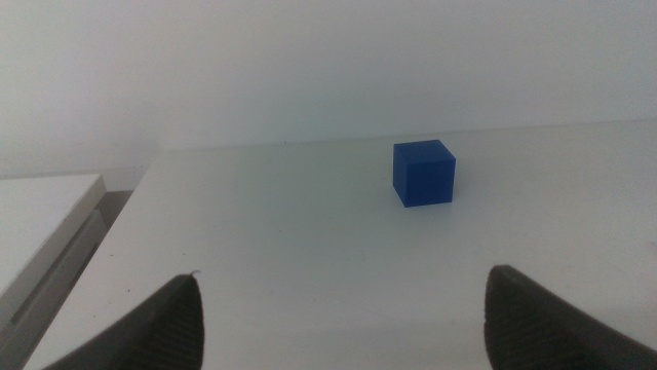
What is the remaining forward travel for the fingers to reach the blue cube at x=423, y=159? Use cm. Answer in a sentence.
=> Counting only the direction the gripper points, the blue cube at x=423, y=159 is ahead of the jaw tips by 33.3 centimetres.
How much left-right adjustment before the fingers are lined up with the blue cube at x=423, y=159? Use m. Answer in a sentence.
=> The side-to-side move that centers the gripper on the blue cube at x=423, y=159 is 0.089 metres to the right.
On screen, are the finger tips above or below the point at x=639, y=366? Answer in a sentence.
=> The finger tips appear above the point at x=639, y=366 in the photo.
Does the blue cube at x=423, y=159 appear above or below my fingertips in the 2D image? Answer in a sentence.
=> In the 2D image, the blue cube at x=423, y=159 is above the fingertips.
